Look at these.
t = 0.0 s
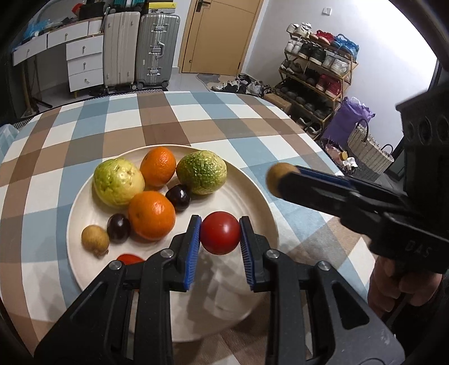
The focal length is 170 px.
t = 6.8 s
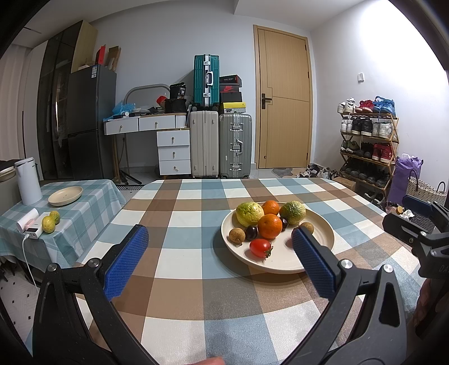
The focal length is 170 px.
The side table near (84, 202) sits 557 millimetres from the camera.
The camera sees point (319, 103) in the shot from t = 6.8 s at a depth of 2148 millimetres.
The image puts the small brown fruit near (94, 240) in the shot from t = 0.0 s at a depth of 106 millimetres.
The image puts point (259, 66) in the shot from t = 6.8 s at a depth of 1998 millimetres.
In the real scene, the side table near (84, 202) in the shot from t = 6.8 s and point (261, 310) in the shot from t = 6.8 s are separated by 742 millimetres, point to point.
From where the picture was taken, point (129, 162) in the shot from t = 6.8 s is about 2125 millimetres away.
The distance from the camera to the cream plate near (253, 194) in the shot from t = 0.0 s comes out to 186 millimetres.
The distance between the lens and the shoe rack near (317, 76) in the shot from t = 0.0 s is 1163 millimetres.
